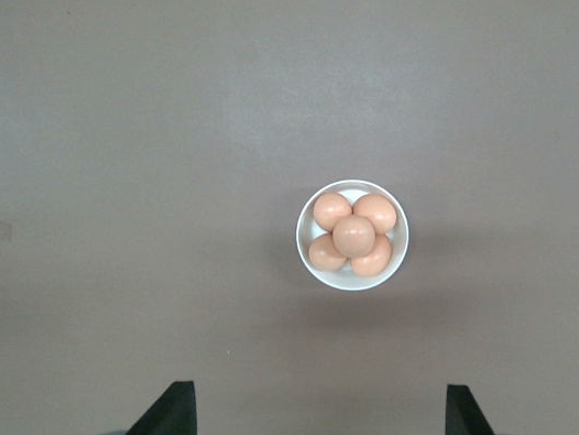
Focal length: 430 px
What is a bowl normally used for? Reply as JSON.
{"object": "bowl", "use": "holding food"}
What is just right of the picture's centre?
It is a small round bowl holding some brown eggs.
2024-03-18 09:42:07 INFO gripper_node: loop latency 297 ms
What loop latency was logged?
The logged loop latency was 297 ms.
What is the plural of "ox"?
The plural of "ox" is "oxen".
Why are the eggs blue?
The eggs aren't blue; they are a light brown colour.
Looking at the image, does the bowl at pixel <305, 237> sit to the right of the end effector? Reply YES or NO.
NO.
